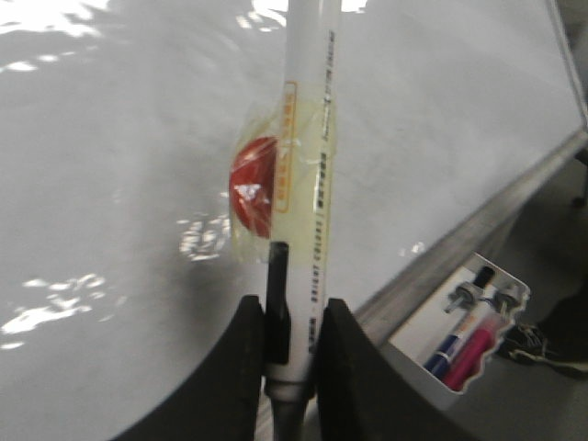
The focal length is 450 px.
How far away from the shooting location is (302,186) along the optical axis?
4.30 inches

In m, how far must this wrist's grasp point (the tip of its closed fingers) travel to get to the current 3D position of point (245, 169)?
0.044

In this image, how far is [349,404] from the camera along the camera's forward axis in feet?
0.244

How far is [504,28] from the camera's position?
0.412 metres

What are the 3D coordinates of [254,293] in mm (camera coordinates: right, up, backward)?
(-15, -34, -170)

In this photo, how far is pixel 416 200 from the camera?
260 millimetres

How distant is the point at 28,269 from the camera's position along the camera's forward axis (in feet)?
0.400

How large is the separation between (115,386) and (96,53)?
0.102m

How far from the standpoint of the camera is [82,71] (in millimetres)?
141

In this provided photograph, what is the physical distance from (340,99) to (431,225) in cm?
9.4

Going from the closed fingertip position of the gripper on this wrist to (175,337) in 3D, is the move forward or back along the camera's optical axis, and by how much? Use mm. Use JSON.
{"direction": "forward", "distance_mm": 30}

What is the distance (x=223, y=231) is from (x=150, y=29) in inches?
2.96

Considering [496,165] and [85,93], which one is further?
[496,165]

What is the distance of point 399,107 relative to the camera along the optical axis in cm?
26.5

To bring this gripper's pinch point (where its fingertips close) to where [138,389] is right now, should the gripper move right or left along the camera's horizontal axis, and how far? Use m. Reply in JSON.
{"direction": "left", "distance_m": 0.046}

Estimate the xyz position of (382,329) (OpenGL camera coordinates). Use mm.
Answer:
(40, -58, -206)

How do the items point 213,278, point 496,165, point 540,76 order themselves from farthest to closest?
point 540,76 > point 496,165 > point 213,278

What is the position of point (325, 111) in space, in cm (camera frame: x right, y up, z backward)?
(0.7, 2.2, -10.8)

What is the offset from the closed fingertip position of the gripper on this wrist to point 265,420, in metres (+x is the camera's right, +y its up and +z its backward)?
(-0.008, -0.035, -0.026)

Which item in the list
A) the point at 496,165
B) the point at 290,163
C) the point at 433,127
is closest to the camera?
the point at 290,163

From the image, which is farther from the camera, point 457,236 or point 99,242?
point 457,236

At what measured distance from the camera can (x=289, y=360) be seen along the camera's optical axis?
0.327ft

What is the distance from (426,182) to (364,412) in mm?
218

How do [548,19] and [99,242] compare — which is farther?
[548,19]

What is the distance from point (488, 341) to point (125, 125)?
41.1 centimetres

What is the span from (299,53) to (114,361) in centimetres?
10.1

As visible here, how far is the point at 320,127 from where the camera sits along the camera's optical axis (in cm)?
10.9
